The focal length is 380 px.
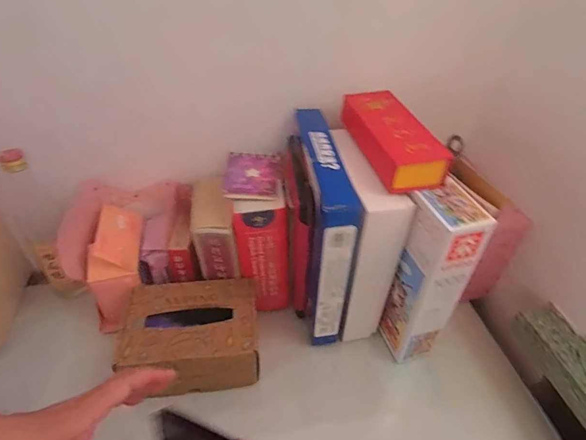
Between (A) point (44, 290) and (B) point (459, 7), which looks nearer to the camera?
(B) point (459, 7)

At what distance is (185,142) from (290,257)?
0.788 ft

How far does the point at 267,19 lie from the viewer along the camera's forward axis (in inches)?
17.20

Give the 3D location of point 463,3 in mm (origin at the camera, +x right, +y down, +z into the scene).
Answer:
(209, -266, 465)

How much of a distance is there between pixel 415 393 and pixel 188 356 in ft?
1.078

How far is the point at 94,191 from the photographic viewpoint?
0.609 m

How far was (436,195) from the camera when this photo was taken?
0.443 meters

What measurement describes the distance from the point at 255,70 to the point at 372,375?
1.553 feet

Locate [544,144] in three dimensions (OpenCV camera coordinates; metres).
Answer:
(0.357, -0.107, 0.539)

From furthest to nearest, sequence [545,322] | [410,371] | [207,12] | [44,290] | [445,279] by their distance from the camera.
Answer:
[44,290], [410,371], [545,322], [445,279], [207,12]

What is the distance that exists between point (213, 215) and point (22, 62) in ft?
0.909

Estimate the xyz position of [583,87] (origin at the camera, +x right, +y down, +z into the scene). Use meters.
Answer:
(0.377, -0.172, 0.490)

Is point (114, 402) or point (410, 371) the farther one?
point (410, 371)

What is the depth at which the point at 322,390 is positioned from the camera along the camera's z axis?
56.8 cm

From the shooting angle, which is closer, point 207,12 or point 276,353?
point 207,12

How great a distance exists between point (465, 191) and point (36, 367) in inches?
26.17

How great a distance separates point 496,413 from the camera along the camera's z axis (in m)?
0.533

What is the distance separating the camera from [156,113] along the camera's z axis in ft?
1.752

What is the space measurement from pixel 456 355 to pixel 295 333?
252mm

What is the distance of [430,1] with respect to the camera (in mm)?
459

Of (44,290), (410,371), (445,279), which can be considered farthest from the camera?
(44,290)

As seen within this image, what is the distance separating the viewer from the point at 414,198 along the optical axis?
0.443 meters

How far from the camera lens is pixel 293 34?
0.467 metres
